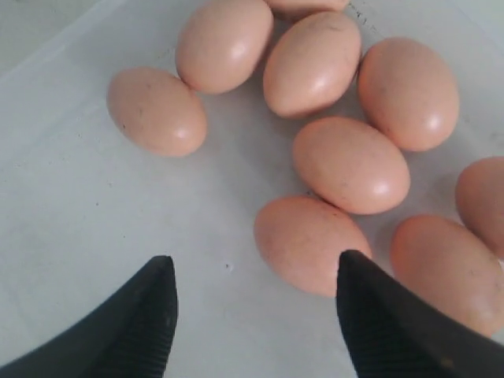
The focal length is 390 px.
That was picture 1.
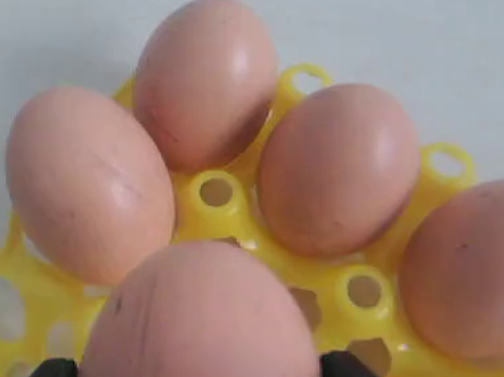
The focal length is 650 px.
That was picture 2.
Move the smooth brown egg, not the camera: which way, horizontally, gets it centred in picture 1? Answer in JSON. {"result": "left"}
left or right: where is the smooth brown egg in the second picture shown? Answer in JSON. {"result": "right"}
